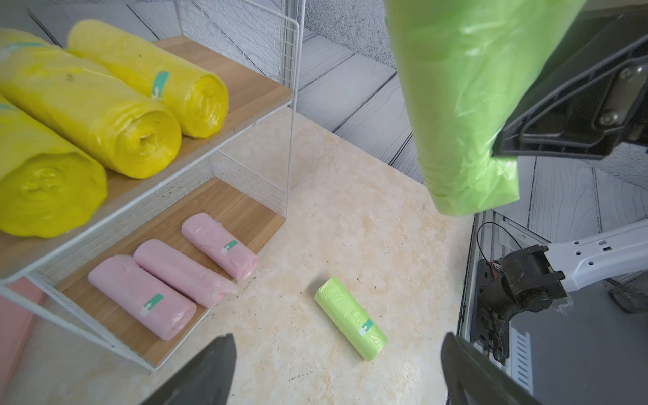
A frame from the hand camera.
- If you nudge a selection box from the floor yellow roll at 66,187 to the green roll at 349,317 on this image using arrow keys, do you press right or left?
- right
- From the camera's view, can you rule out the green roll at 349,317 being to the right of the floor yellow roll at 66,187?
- no
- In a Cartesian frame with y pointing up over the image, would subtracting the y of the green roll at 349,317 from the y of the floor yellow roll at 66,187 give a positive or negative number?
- positive
